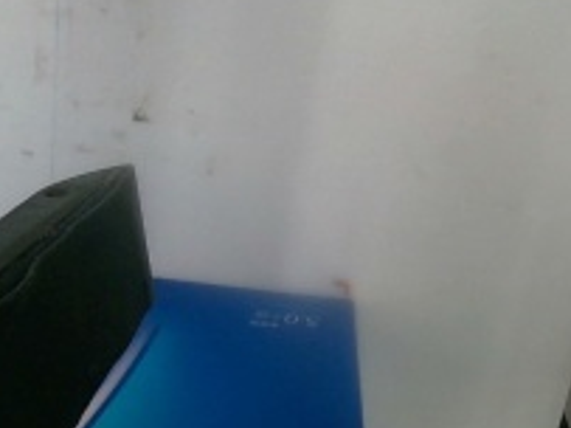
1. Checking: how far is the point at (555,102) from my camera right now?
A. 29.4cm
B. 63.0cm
A
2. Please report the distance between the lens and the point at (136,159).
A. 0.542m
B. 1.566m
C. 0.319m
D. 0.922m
C
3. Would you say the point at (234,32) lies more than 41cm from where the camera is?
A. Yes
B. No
B
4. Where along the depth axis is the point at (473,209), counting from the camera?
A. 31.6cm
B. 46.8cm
A
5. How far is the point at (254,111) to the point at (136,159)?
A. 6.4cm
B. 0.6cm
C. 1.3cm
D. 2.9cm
A
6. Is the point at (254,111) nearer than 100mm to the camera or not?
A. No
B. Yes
A
